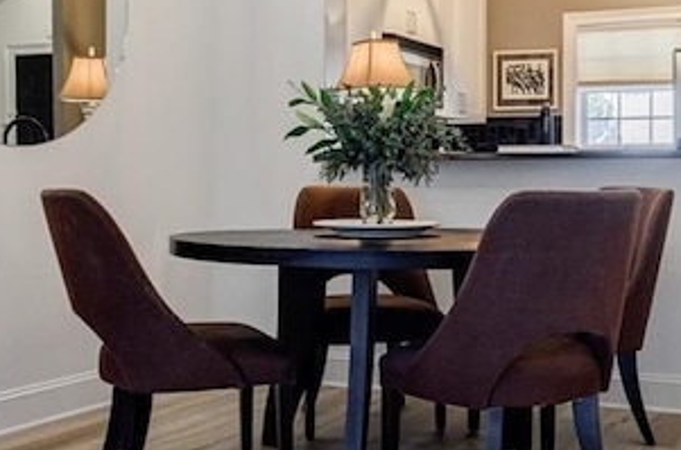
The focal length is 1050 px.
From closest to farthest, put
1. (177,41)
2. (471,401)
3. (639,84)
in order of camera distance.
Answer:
(471,401), (177,41), (639,84)

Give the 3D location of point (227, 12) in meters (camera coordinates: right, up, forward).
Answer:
(-0.47, 0.90, 4.50)

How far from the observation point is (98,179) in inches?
157

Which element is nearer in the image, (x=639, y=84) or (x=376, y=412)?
(x=376, y=412)

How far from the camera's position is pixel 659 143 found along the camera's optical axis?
22.2 feet

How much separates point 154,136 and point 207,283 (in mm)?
707

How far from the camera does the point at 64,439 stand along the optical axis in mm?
3532

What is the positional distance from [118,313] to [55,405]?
1.36 m

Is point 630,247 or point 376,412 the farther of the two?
point 376,412

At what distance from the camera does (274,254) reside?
256 cm

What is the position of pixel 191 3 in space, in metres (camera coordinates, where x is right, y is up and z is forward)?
(-0.61, 0.92, 4.40)

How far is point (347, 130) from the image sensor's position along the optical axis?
2906 millimetres

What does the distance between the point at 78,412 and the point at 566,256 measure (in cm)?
223

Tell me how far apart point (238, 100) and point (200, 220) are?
1.75ft

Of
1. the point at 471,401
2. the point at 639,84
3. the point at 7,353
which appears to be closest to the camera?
the point at 471,401

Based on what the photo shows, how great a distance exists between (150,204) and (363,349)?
185cm

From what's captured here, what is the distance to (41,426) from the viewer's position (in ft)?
12.2

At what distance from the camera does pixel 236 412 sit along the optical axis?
390cm

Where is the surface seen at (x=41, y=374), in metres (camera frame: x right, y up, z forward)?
(-1.04, -0.52, 3.80)

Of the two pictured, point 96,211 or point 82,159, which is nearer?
point 96,211

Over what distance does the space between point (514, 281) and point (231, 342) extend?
0.81m

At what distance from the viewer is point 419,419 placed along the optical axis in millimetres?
3745

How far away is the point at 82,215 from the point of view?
257 cm
